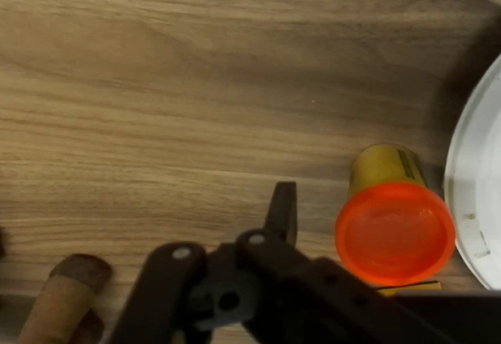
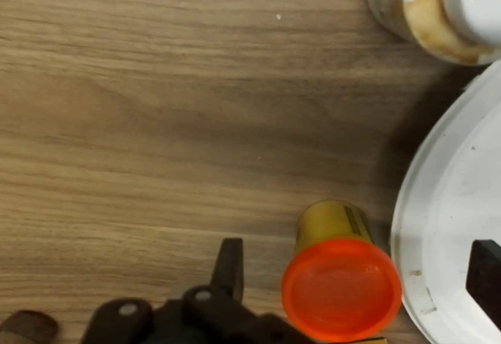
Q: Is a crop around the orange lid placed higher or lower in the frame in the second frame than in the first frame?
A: lower
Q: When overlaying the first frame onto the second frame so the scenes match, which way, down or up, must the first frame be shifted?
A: down
